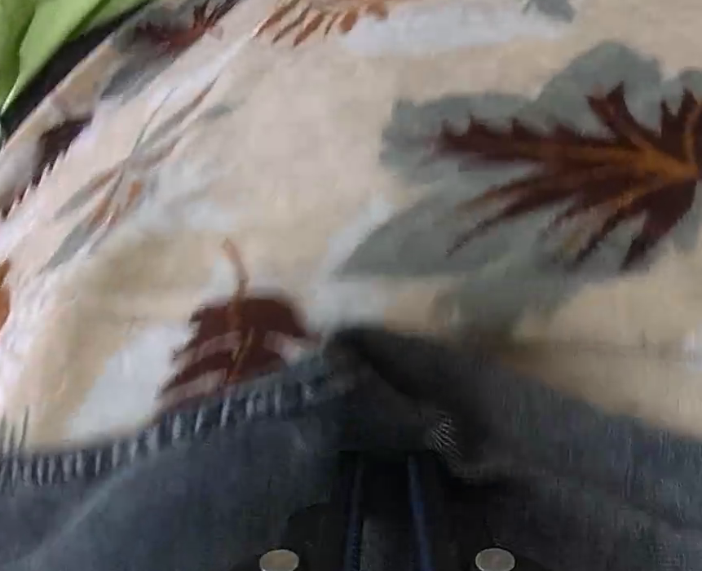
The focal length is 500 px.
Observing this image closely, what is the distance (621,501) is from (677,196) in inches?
3.60

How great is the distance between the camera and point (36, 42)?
0.409 metres

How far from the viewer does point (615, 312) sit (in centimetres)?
11.3

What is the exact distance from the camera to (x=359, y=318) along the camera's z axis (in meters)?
0.148

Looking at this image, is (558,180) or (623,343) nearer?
(623,343)

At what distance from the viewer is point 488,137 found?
168 millimetres

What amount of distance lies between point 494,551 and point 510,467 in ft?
0.098

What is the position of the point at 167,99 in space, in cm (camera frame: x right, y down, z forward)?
(-12.9, -13.2, 31.9)

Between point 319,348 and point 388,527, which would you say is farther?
point 319,348

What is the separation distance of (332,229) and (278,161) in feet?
0.182

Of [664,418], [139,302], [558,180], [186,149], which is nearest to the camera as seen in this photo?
[664,418]

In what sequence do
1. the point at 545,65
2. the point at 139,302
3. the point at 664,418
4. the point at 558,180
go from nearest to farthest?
1. the point at 664,418
2. the point at 558,180
3. the point at 545,65
4. the point at 139,302

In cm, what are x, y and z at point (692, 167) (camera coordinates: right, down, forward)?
(10.5, -4.0, 12.7)

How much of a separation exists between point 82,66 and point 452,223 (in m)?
0.404

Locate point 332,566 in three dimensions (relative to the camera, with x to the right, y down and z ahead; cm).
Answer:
(-0.4, 4.6, 7.3)

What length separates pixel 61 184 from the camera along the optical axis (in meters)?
0.351

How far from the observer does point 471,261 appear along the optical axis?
0.143 m

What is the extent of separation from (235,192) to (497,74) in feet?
0.398

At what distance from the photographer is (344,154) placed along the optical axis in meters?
0.195

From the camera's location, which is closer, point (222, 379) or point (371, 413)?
point (371, 413)

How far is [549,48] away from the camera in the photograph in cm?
18.1

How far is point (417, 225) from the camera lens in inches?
6.30

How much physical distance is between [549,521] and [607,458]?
0.019 metres
